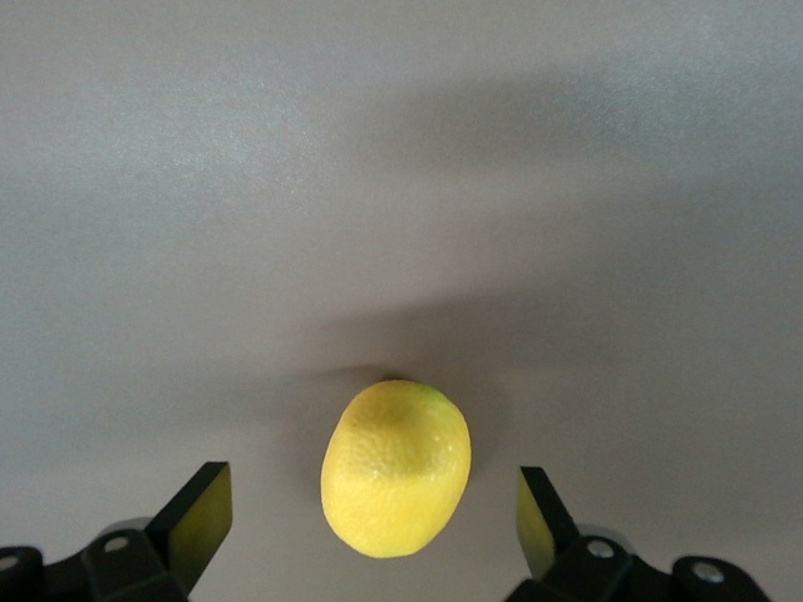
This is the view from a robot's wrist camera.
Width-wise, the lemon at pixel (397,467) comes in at 6 centimeters.
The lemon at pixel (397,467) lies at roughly 19 centimeters from the camera.
